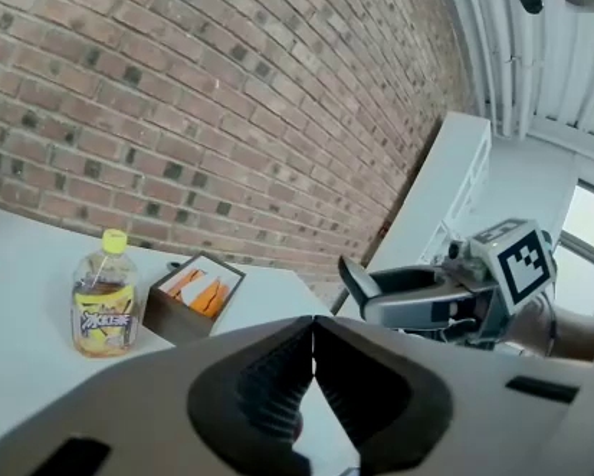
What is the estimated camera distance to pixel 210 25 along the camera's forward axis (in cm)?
35.9

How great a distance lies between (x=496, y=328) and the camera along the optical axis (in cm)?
15.2

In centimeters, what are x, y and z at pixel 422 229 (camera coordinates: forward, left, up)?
(109.6, -69.7, 3.6)

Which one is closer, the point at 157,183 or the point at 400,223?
the point at 157,183

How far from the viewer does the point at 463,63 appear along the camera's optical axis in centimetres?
98.0

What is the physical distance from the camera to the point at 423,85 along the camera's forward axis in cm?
86.3

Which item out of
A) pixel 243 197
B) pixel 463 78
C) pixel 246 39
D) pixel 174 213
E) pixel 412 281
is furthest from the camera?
pixel 463 78

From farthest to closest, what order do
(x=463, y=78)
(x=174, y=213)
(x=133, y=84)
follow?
(x=463, y=78) > (x=174, y=213) > (x=133, y=84)

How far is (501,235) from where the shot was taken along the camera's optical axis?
0.153m

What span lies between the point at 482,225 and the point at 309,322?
2.301 meters

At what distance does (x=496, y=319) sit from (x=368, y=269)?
118.6 centimetres

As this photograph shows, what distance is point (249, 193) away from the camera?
68.1 centimetres

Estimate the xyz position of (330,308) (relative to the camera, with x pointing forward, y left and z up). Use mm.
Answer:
(1438, -218, -481)

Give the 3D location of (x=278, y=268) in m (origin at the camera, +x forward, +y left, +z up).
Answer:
(0.941, 0.081, -0.132)

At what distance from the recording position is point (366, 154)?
0.888 meters

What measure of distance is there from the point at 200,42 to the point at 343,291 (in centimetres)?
143.2

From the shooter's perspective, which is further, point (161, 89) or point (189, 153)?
point (189, 153)

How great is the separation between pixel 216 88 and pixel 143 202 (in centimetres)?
35.4

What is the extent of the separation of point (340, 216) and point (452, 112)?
983mm

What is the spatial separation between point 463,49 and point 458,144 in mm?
800

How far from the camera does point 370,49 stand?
60.8 cm

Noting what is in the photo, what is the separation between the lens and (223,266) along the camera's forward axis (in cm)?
52.8

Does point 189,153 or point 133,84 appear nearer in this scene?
point 133,84
